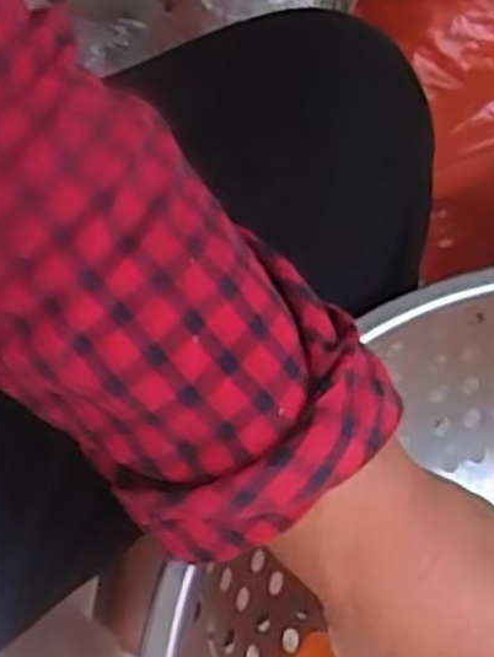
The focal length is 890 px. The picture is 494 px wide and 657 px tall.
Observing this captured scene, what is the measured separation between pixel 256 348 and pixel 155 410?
3.4cm

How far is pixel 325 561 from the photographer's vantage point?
0.283m

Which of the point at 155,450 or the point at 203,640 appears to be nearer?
the point at 155,450

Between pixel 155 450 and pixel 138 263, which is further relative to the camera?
pixel 155 450

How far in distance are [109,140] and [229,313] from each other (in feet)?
0.199

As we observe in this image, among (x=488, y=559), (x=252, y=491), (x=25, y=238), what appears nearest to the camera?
(x=25, y=238)

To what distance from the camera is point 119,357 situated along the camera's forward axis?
0.836 feet

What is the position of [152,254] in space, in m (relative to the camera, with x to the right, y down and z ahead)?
(-0.027, -0.021, 0.250)

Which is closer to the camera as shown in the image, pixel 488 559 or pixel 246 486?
pixel 246 486

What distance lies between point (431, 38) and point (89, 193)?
1.510 ft

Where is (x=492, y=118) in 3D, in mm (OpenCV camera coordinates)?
(183, -158, 660)

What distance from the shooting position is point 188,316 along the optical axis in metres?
0.257

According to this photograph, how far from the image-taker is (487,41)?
630 mm

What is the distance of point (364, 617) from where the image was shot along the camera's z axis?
28.9 cm

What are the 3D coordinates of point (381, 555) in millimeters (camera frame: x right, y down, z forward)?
(40, 66, 282)

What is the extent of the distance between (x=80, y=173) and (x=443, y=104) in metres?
0.470

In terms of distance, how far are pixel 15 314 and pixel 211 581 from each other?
0.131 meters

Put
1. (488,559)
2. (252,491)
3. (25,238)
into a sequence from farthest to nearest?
(488,559), (252,491), (25,238)

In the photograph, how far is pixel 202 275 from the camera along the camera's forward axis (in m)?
0.258

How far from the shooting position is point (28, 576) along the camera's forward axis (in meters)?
0.424

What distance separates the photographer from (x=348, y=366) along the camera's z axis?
27.4cm

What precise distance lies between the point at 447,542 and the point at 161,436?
0.096 m

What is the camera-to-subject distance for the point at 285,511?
0.270 m
